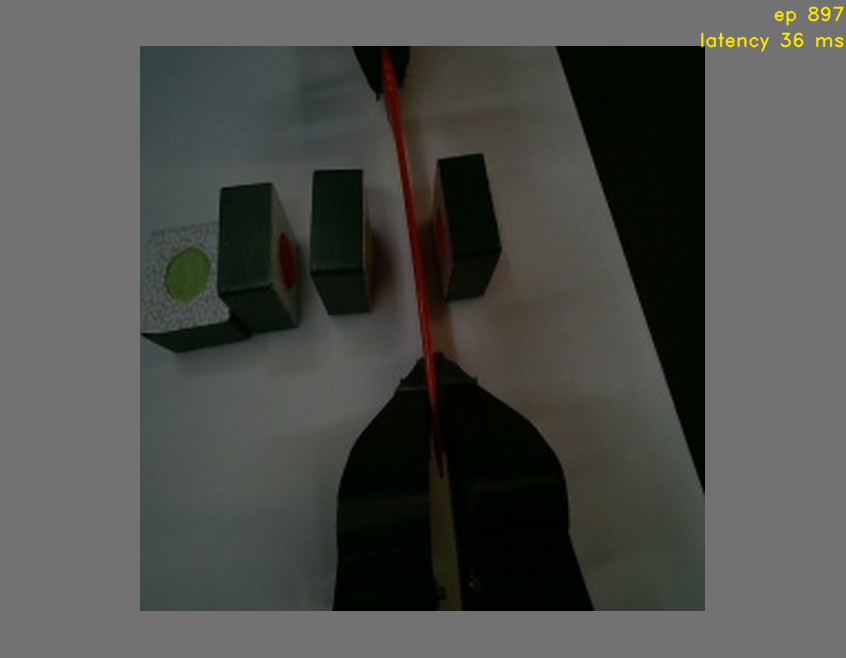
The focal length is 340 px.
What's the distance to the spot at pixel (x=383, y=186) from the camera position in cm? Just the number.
16
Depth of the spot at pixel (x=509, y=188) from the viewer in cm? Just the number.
17
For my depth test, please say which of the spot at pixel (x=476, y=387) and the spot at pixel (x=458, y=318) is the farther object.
spot at pixel (x=458, y=318)
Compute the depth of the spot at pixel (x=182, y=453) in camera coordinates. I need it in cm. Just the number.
14
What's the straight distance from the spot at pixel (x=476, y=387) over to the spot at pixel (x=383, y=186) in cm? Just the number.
9
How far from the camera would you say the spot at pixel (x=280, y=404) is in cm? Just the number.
14
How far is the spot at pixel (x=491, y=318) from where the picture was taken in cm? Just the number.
15
